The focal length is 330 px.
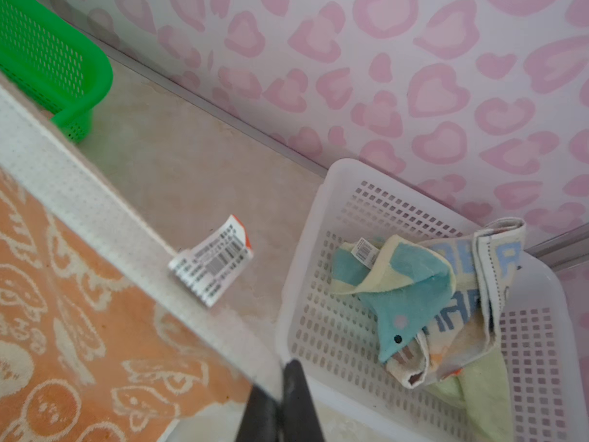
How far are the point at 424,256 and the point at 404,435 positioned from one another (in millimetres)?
187

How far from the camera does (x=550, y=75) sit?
0.36 meters

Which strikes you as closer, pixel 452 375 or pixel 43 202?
pixel 43 202

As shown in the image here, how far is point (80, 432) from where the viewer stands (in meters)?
0.30

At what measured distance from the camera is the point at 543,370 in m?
0.42

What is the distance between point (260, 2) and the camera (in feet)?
1.29

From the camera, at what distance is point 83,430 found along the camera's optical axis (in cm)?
30.2

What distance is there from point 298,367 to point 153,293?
0.04m

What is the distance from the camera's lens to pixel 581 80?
353 mm

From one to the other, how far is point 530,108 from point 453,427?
374mm

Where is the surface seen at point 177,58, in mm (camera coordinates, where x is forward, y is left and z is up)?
(497, 190, 246)

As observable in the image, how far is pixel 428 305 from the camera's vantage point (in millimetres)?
398

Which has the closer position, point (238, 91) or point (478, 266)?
point (478, 266)

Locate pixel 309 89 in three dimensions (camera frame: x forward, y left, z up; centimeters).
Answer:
(46.5, -2.0, 18.2)

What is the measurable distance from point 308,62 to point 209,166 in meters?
0.20

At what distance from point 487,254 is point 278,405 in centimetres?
40.4

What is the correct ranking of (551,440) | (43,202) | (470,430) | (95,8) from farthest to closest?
(95,8) → (470,430) → (551,440) → (43,202)

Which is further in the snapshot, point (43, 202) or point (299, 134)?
point (299, 134)

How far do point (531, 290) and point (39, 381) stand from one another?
587mm

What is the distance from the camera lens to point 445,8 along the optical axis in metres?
0.34

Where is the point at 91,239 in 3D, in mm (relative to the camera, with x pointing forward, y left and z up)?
(75, 49, -4)

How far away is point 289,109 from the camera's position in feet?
1.65

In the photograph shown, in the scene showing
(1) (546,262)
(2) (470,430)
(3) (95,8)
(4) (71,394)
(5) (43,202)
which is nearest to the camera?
(5) (43,202)
